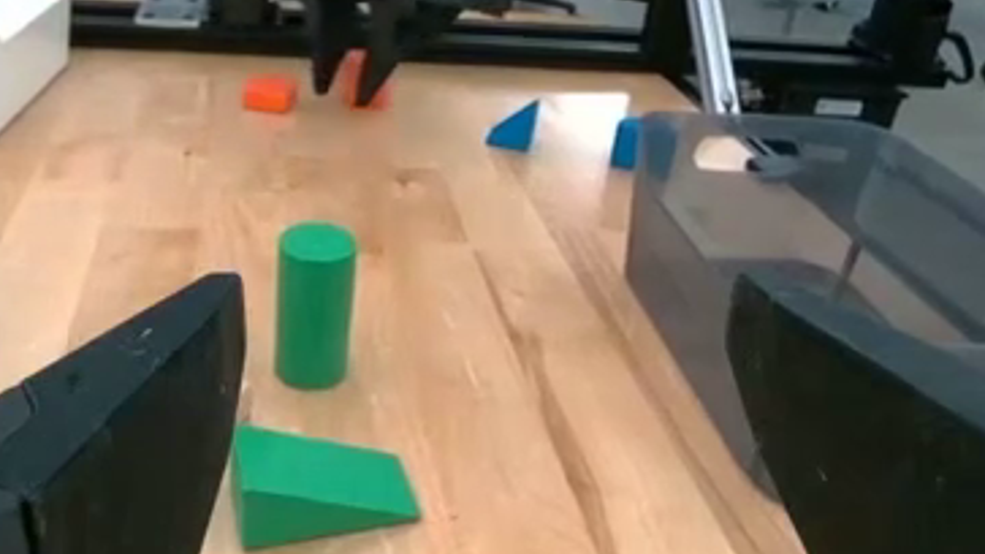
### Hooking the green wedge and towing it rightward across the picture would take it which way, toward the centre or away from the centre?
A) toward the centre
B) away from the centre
A) toward the centre

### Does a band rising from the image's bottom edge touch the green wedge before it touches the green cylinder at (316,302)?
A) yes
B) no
A) yes

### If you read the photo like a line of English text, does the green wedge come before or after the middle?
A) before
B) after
A) before

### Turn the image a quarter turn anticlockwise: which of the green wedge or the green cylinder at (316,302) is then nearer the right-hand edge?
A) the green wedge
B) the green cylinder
A) the green wedge

